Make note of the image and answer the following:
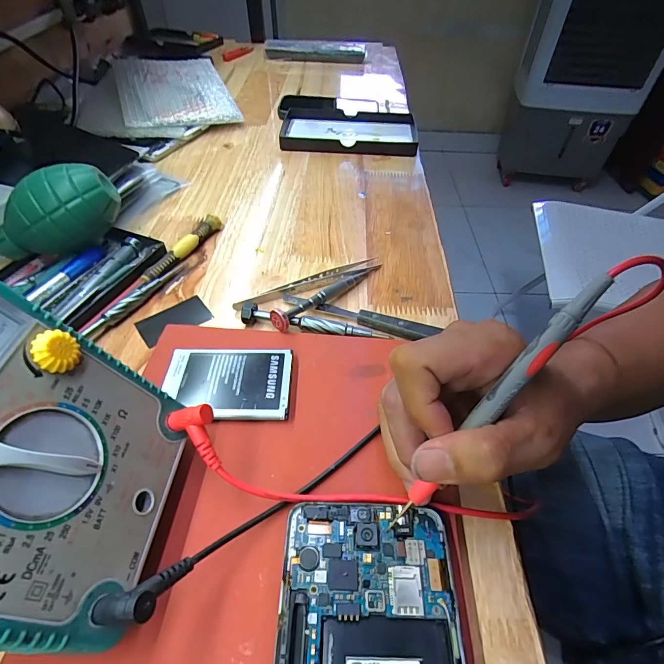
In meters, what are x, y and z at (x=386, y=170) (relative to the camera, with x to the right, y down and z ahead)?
(0.067, -0.197, 0.471)

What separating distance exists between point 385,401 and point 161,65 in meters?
0.679

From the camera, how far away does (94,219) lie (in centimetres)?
30.4

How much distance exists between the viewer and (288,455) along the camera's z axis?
220 mm

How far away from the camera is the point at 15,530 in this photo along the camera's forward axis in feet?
0.426

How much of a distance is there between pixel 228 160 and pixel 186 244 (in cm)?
19.1

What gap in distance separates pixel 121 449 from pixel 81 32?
0.864 metres

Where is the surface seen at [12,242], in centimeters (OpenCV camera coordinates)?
(-24.9, -6.9, 30.3)

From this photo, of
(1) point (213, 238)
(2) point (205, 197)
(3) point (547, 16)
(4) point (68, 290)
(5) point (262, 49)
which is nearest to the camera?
(4) point (68, 290)

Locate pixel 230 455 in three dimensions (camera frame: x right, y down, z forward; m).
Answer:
(-0.057, 0.069, 0.217)

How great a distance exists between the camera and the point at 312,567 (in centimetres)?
17.7

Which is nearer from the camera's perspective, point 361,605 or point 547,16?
point 361,605

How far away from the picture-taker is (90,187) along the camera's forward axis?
292mm

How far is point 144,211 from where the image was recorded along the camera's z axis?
39.5 cm

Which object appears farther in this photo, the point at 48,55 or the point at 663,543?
the point at 48,55

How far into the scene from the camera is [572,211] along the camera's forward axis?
3.235 ft

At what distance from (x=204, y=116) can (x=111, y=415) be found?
0.486 meters

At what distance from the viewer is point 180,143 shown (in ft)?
1.646

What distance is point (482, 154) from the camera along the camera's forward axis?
2.285 meters

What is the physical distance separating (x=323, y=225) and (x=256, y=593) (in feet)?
1.026

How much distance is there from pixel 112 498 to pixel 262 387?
0.100 metres

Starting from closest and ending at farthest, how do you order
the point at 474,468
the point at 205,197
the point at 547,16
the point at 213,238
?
the point at 474,468 < the point at 213,238 < the point at 205,197 < the point at 547,16

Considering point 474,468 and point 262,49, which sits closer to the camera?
point 474,468
